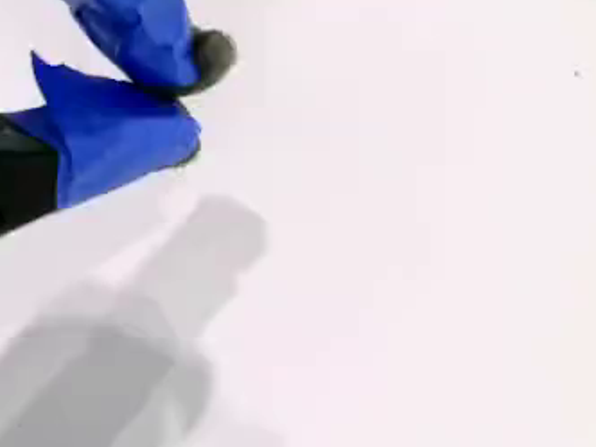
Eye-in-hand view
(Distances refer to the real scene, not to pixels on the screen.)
Now find how far the point at <460, 160> is from the point at <282, 245>. -> It's about 1.5 in.
If you stretched a string from the point at <440, 271> straight to the point at <568, 307>, how long would it be? -> Straight line: 0.8 in.
If I'm looking through this camera, how far away is the point at <460, 160>? -> I'd estimate 5.3 in.
